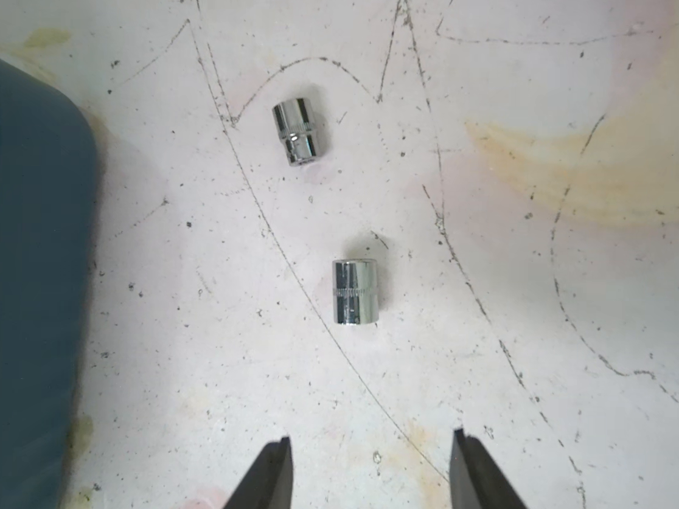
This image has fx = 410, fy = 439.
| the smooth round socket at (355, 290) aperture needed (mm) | 19 |
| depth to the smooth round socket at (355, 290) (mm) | 175 |
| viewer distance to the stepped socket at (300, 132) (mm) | 180 |
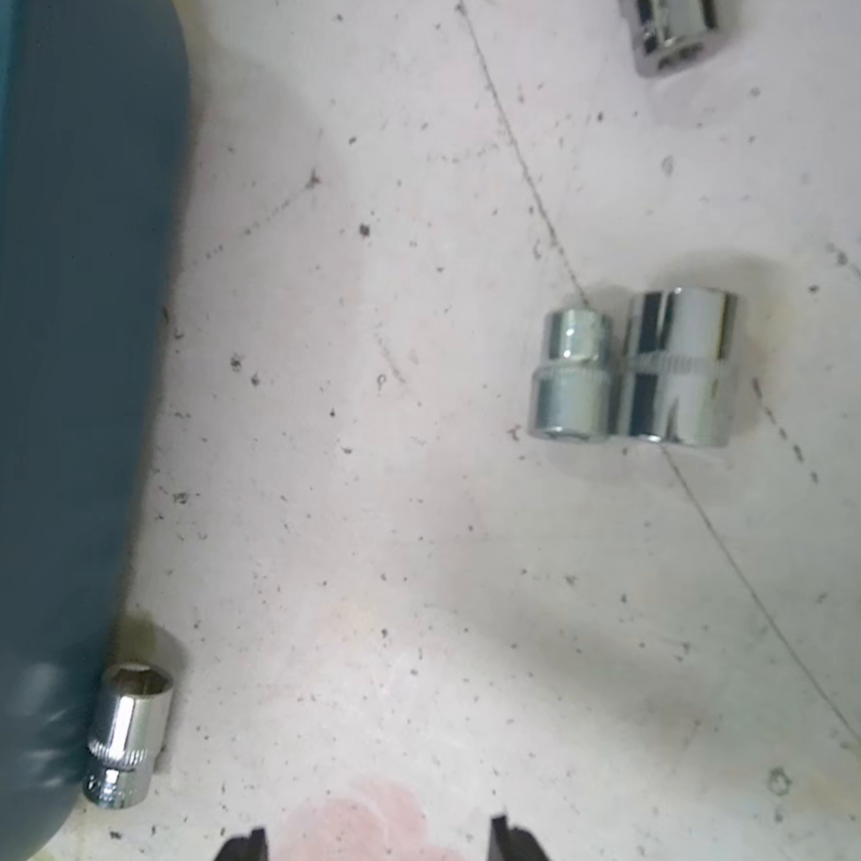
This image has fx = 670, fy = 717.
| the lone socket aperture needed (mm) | 18 |
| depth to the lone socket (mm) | 161 |
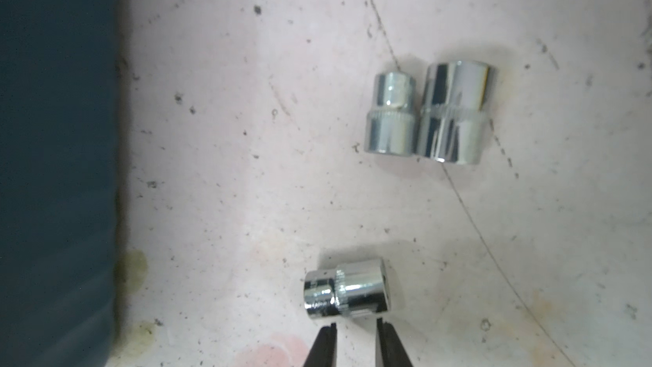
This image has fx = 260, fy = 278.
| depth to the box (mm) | 73 |
